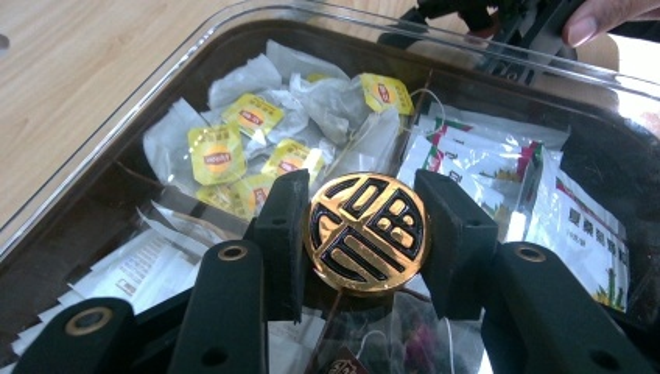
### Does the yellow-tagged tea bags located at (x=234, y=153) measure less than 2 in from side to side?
Yes

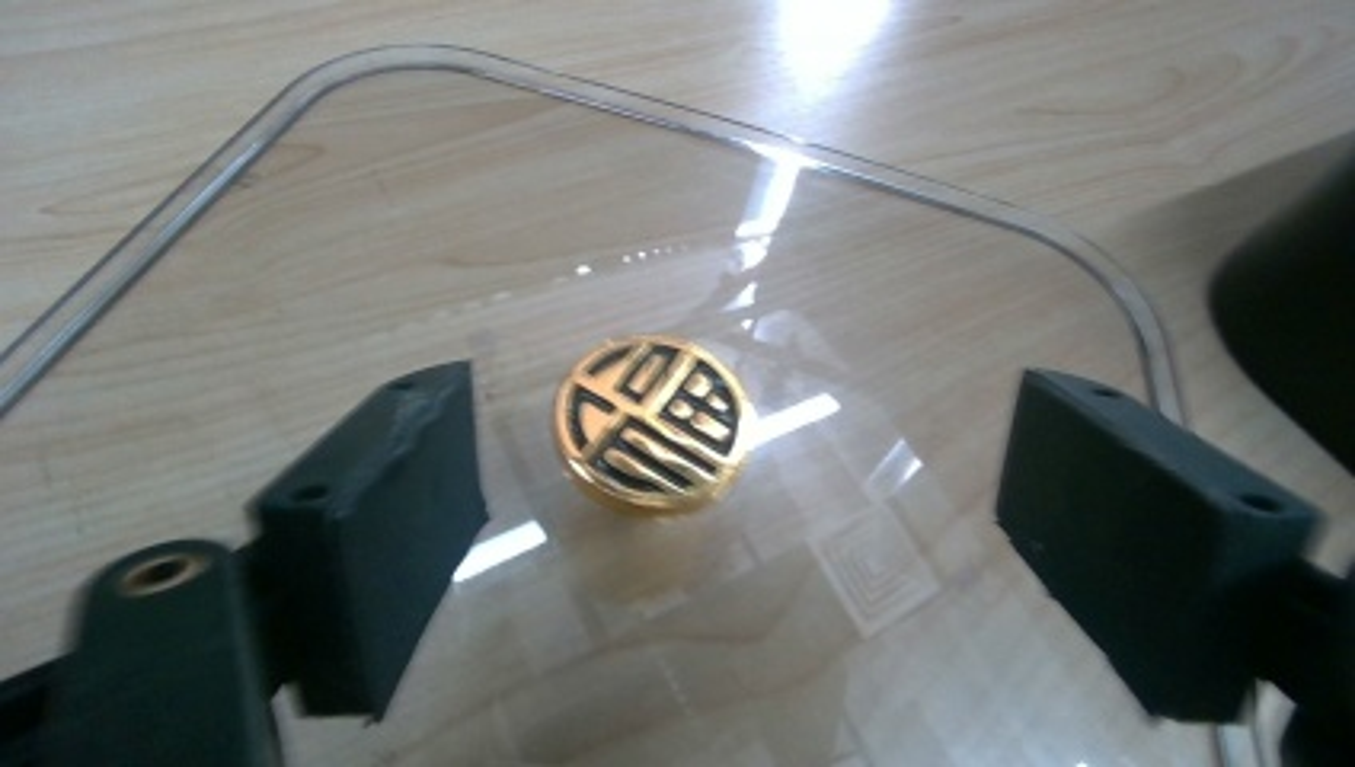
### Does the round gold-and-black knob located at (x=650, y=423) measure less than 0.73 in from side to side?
No

